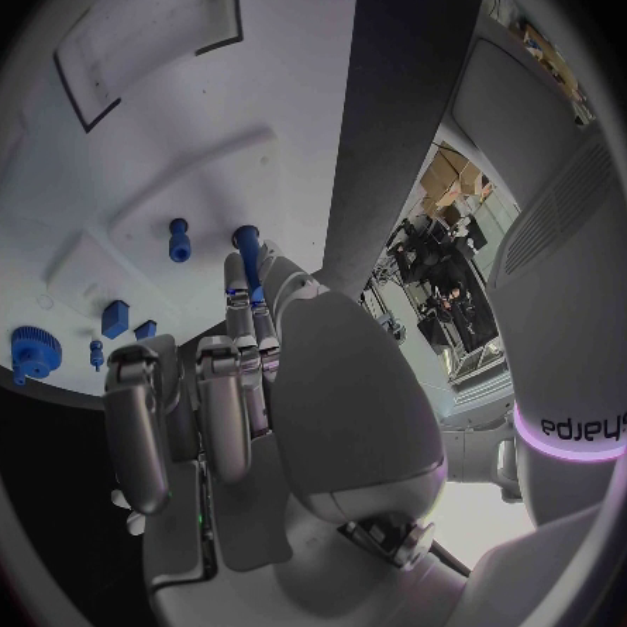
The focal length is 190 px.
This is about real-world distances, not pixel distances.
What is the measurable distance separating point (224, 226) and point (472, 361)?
361.7 cm

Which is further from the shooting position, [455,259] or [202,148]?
[455,259]

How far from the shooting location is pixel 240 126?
7.8cm

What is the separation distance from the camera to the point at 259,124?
83mm

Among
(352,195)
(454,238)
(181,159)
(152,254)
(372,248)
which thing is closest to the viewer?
(181,159)

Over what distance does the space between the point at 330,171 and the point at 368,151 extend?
0.041 meters

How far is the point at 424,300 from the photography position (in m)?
2.634

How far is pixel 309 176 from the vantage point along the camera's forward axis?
0.131 metres

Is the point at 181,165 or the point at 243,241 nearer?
the point at 181,165

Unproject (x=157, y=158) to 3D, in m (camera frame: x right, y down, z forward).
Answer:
(-0.078, -0.064, 0.063)

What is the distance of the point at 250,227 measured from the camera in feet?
0.425

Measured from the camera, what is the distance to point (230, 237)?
0.130 metres

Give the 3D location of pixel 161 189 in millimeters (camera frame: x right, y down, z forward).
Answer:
(-83, -56, 75)

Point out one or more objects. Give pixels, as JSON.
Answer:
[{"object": "gear", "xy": [31, 350]}, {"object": "board", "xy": [140, 123]}]

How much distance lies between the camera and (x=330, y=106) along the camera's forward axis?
0.094 m

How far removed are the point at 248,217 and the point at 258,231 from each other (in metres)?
0.016

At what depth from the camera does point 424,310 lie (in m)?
2.643

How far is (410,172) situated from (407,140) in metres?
0.049
